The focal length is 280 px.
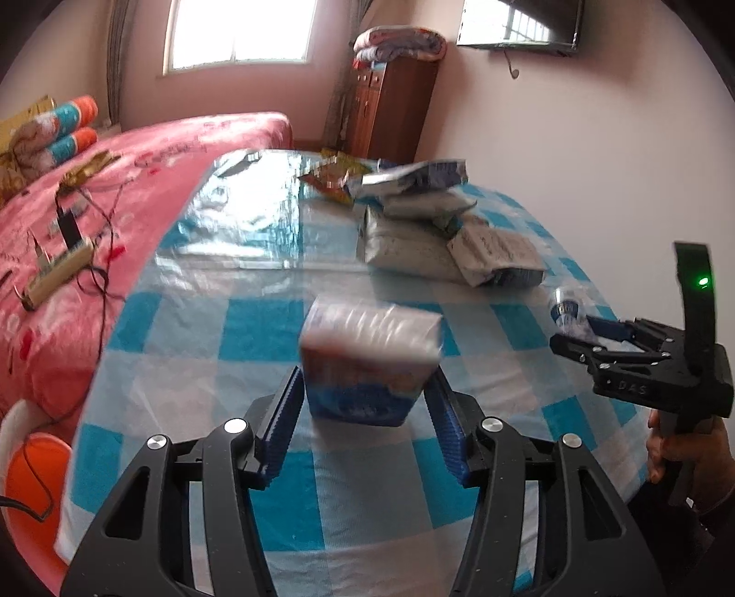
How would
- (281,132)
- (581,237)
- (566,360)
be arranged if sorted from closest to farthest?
(566,360) → (581,237) → (281,132)

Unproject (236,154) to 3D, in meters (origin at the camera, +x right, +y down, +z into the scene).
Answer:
(-0.217, -0.249, 0.397)

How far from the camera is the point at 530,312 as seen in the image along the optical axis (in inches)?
10.04

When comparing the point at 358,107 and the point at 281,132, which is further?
the point at 358,107

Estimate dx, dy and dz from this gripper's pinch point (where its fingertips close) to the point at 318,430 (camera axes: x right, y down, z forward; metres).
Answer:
(-0.025, 0.036, 0.010)

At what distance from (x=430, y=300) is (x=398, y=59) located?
1.563 meters

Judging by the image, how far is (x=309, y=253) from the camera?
0.807ft

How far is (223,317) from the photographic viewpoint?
17.8cm

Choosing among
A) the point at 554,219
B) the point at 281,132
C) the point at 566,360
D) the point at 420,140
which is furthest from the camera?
the point at 420,140

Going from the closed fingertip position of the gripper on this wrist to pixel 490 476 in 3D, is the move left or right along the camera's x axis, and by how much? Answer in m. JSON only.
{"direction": "right", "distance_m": 0.031}

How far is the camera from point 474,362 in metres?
0.196

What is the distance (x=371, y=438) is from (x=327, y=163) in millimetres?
328

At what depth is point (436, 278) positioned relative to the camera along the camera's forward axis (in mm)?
254

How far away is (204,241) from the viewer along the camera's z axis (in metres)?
0.229

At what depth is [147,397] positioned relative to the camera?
12.3 cm

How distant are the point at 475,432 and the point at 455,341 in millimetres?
139

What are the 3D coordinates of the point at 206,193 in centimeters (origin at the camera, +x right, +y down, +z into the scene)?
(-19.1, -13.0, 28.7)

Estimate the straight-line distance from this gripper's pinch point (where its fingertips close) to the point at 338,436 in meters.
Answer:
0.042

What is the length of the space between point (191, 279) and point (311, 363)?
0.503ft

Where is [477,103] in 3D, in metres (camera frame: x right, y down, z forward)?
(0.489, -0.852, 0.925)

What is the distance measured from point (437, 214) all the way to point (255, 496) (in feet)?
0.891

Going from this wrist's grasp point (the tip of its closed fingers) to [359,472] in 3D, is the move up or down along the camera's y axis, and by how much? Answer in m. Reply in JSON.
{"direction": "down", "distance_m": 0.055}

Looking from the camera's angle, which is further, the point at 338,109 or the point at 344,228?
the point at 338,109

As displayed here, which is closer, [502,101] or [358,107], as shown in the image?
[502,101]

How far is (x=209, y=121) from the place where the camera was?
45.75 inches

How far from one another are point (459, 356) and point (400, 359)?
116 mm

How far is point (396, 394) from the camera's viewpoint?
0.367 feet
